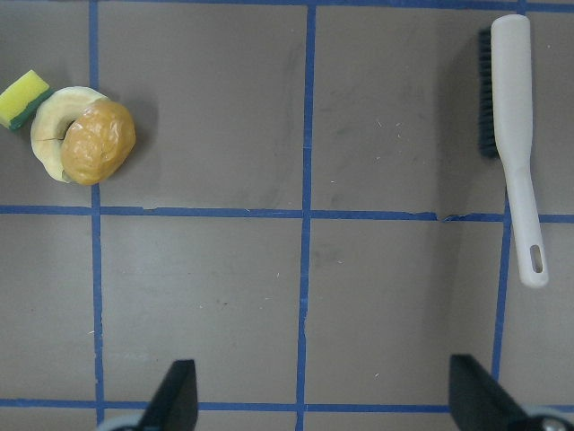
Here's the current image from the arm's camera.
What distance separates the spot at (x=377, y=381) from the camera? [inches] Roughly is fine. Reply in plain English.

Relative to the camera, the spot at (x=377, y=381) sits at a depth of 20 inches.

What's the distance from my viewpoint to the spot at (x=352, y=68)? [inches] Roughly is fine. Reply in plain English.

The scene depth at the spot at (x=352, y=68) is 18 inches.

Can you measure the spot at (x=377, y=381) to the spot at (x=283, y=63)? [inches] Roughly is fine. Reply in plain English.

A string stretched from the spot at (x=377, y=381) to the spot at (x=283, y=63) would measure 15 inches.

